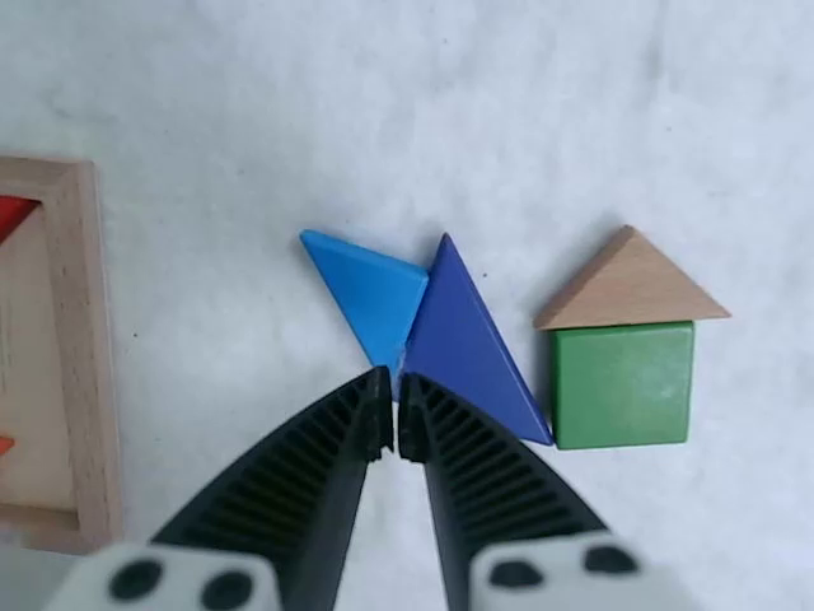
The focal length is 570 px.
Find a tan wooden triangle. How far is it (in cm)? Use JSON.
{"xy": [630, 287], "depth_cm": 14.2}
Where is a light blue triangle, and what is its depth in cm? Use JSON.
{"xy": [370, 287], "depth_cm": 14.3}
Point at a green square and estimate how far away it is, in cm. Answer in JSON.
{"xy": [623, 383], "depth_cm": 14.9}
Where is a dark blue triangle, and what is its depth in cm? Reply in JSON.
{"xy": [464, 345], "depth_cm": 14.7}
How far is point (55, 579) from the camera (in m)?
0.187
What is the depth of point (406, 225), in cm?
14.7
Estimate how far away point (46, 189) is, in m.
0.142
